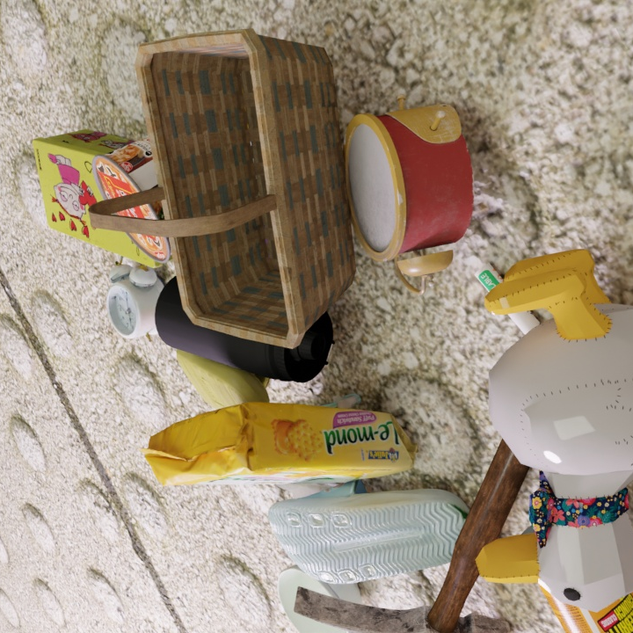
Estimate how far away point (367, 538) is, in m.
0.834
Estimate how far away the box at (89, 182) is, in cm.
97.2
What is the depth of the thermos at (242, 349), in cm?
82.7
